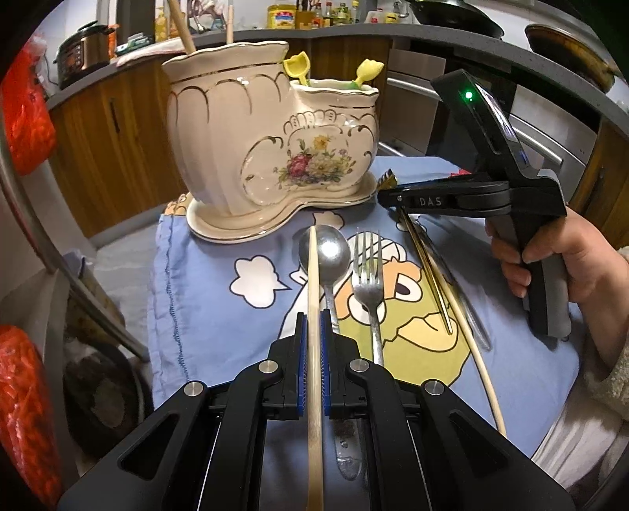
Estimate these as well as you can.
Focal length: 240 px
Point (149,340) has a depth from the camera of 13cm.
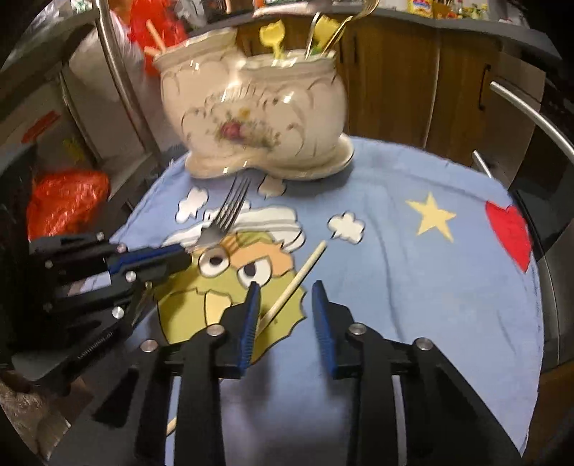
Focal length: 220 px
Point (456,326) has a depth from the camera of 11cm.
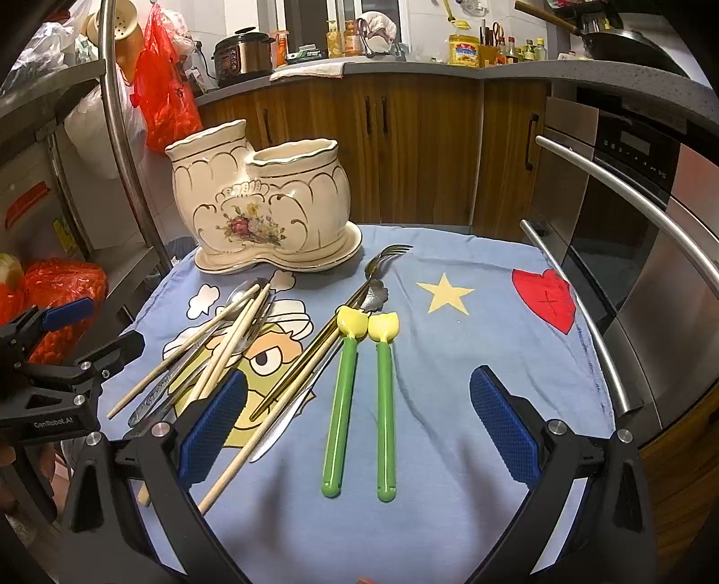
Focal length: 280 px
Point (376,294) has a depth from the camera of 23cm.
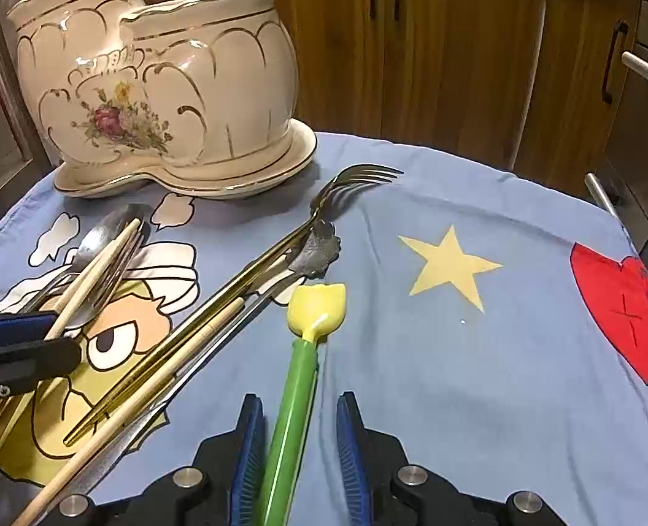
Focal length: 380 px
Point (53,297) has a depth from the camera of 16cm.
